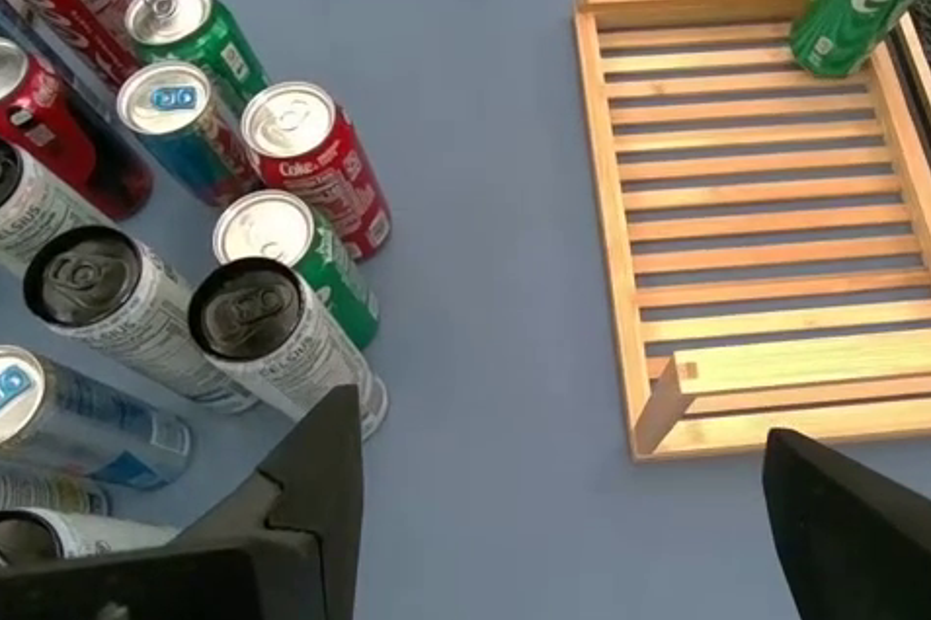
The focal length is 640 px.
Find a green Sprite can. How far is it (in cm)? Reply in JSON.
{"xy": [268, 227], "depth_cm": 34.2}
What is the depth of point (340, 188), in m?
0.390
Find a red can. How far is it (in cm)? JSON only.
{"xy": [299, 133], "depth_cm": 36.3}
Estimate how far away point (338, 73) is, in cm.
53.4
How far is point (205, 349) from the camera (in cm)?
28.5
